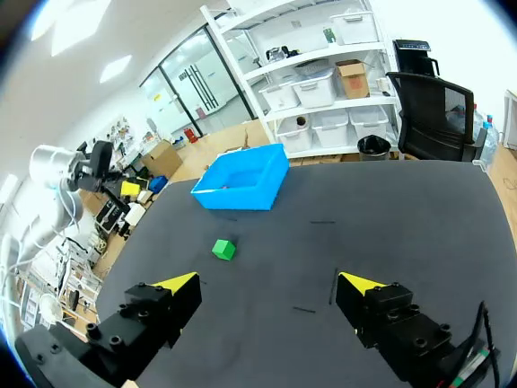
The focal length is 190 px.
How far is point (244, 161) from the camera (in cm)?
54.1
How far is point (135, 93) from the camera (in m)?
3.068
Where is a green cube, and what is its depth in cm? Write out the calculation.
Position in the image: (223, 248)
Edge pixels: (214, 244), (235, 255)
Apparent span = sqrt((235 - 214)^2 + (255 - 244)^2) = 24 px
Actual span: about 4.5 cm
Depth = focal length * actual span / apparent span = 190 * 4.5 / 24 = 35.6 cm
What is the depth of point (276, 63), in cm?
107.6
